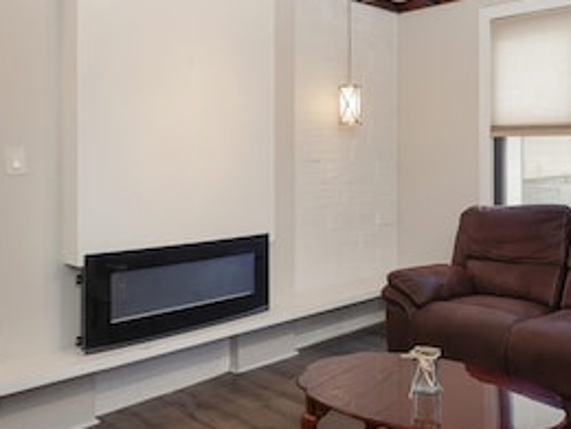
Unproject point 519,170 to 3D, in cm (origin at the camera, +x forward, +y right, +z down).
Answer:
(438, 177, -33)

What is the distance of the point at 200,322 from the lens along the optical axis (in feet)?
12.4

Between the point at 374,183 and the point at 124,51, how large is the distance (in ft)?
7.55

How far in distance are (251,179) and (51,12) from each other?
1.41 meters

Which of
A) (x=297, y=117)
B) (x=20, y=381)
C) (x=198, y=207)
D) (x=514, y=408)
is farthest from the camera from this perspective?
(x=297, y=117)

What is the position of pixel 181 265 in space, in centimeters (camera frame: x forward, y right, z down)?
(370, -55, 28)

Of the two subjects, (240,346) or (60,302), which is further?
(240,346)

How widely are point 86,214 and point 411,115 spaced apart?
8.79 feet

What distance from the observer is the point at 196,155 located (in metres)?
3.72

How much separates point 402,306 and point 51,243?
1.90 meters

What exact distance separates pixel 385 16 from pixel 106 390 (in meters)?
3.34

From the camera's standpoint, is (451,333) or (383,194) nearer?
(451,333)

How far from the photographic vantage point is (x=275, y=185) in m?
4.33

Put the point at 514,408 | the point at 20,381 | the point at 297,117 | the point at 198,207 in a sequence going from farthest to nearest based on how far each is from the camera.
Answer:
1. the point at 297,117
2. the point at 198,207
3. the point at 20,381
4. the point at 514,408

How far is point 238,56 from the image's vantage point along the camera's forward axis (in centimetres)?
385

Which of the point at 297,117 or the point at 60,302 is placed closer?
the point at 60,302

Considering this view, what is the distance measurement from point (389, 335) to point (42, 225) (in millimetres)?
1971

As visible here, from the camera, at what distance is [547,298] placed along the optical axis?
3398 mm

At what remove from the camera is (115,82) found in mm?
3384

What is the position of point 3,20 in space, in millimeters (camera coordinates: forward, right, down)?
(3176, -1292, -927)

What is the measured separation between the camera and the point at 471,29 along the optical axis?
4.40m

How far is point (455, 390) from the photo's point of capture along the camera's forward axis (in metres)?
2.45

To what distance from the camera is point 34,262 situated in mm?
3363
